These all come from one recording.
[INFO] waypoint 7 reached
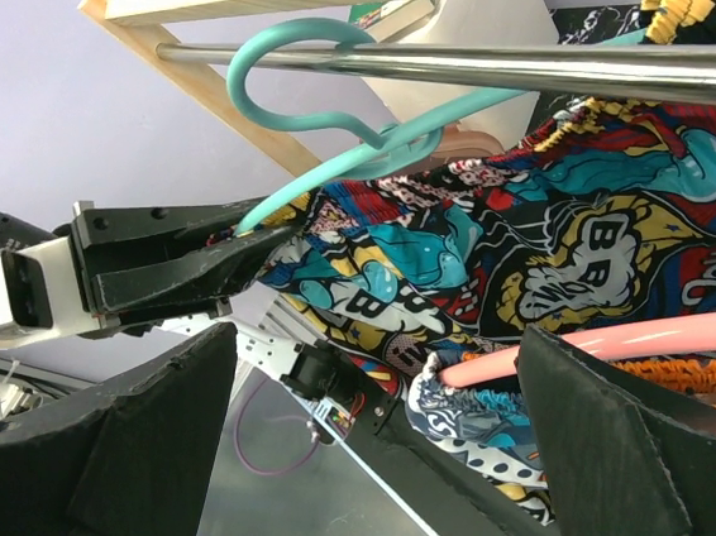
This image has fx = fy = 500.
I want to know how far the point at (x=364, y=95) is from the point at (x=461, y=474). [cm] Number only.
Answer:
73
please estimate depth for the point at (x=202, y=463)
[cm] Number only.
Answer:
12
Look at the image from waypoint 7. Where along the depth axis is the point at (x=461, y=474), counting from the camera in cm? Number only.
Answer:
64
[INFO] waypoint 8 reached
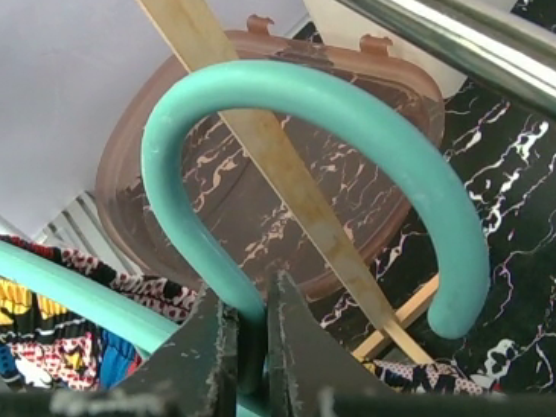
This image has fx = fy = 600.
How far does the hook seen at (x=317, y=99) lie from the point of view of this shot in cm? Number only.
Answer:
8
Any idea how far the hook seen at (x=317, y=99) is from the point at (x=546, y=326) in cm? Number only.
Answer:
58
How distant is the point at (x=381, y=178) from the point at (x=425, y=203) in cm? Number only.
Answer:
66
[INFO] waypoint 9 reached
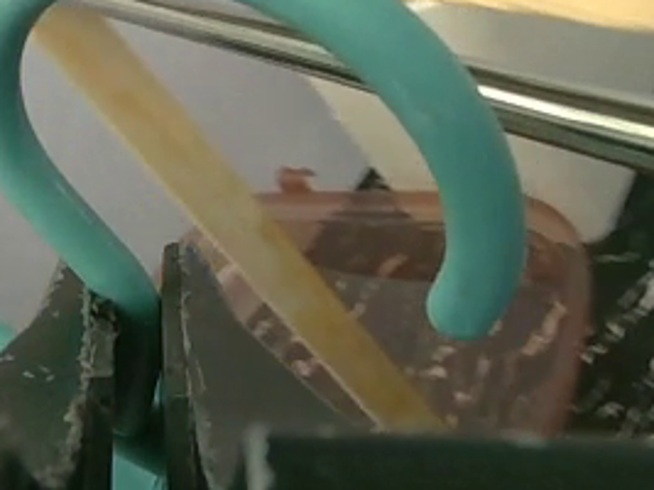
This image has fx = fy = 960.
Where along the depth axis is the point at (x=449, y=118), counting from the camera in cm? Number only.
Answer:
8
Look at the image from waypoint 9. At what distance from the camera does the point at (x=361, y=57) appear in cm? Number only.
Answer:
8
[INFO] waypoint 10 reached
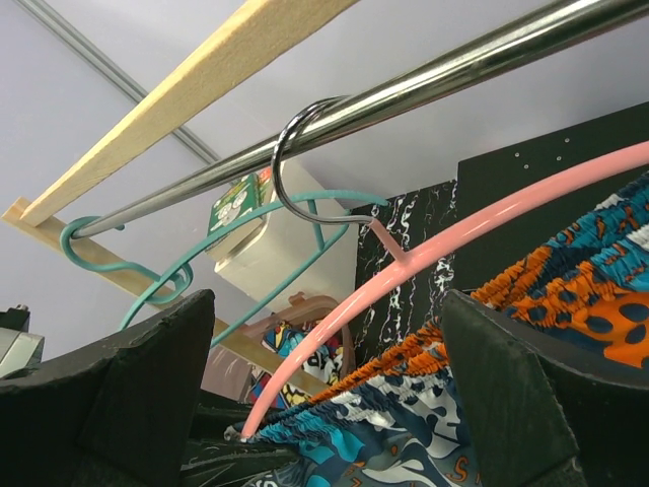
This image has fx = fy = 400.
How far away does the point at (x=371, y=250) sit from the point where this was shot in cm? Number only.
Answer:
95
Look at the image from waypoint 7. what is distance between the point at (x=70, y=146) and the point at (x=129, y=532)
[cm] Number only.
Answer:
81
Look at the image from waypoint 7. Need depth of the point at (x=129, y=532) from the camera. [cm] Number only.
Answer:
9
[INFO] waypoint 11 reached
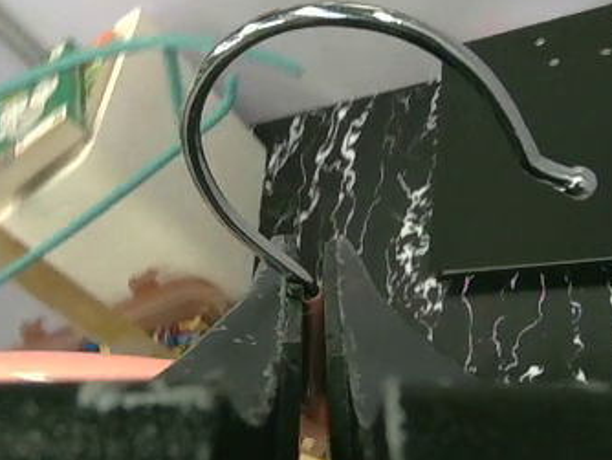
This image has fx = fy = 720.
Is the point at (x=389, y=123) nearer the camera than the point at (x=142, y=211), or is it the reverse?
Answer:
point at (x=142, y=211)
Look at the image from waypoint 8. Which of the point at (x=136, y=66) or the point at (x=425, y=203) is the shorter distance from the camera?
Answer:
point at (x=425, y=203)
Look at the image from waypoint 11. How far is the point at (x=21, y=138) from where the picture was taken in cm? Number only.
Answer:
73
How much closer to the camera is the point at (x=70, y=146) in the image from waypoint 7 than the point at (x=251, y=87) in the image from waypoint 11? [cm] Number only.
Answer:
27
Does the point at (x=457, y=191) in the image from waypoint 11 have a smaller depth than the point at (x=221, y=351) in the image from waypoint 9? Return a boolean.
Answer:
false
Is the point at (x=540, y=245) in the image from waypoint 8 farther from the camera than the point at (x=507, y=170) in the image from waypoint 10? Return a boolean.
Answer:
false
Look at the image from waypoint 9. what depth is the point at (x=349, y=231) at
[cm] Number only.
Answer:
91
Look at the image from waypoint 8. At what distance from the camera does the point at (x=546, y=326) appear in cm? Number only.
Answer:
58
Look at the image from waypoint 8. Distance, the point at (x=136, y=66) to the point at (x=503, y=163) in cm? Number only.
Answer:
52
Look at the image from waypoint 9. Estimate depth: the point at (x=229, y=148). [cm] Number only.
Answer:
100
